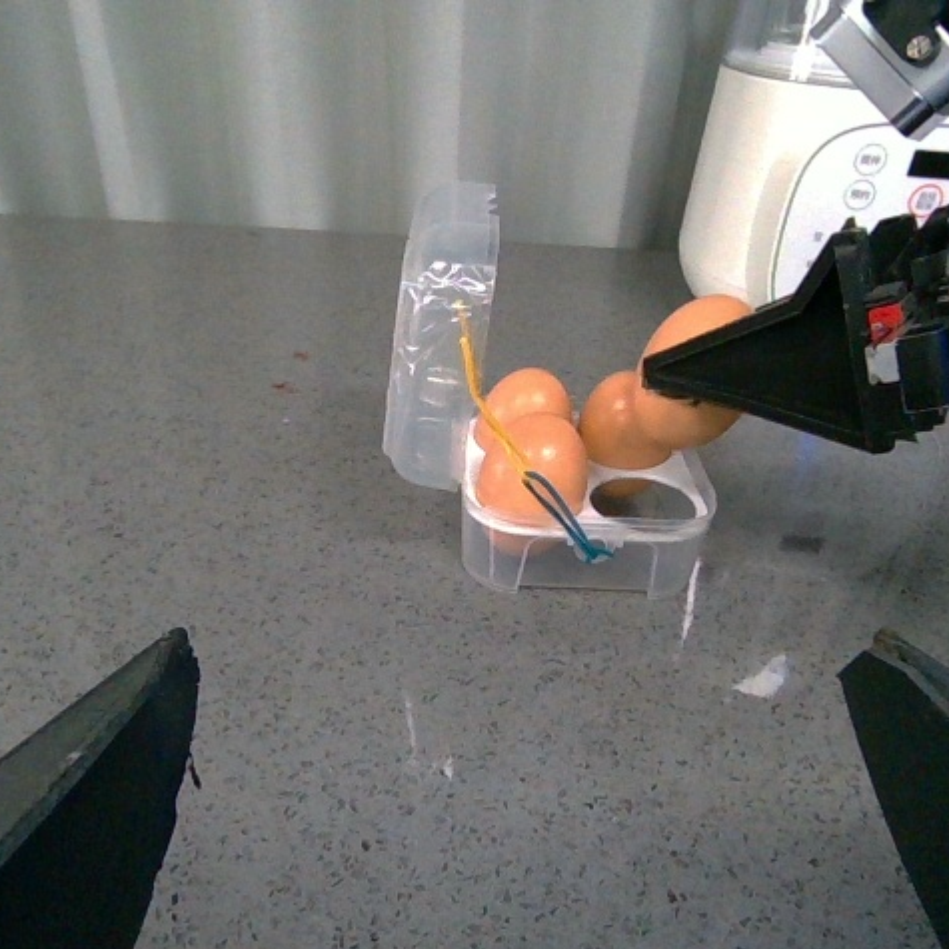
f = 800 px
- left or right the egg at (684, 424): right
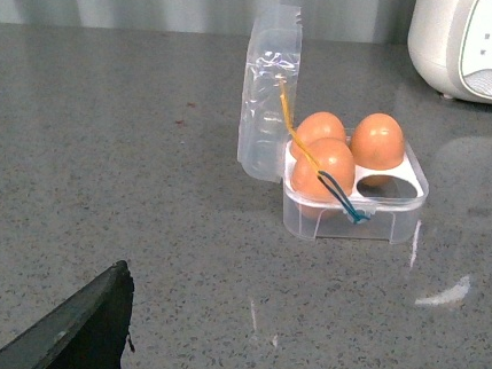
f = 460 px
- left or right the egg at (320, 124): right
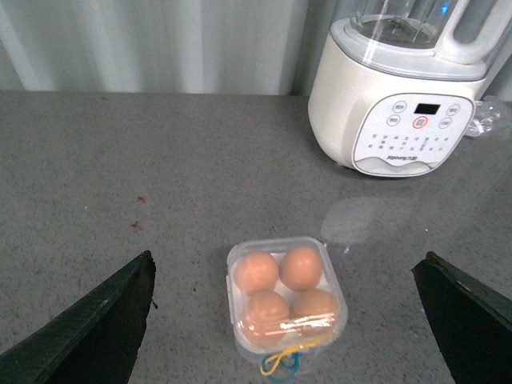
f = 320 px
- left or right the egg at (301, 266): right
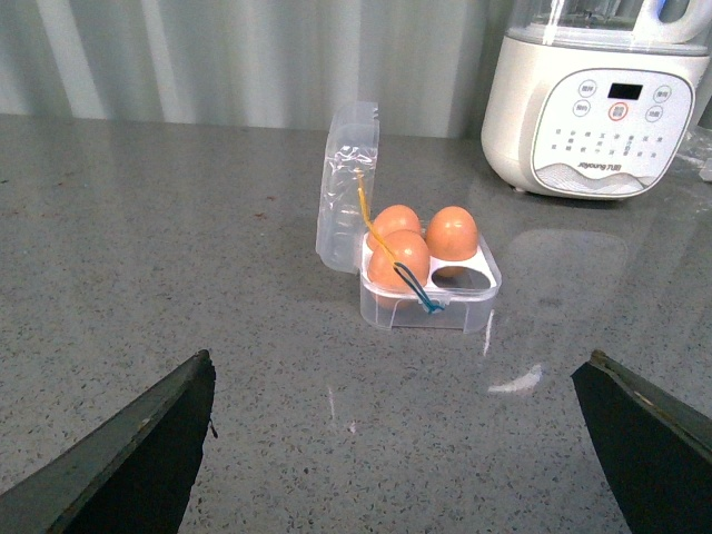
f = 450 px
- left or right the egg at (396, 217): right
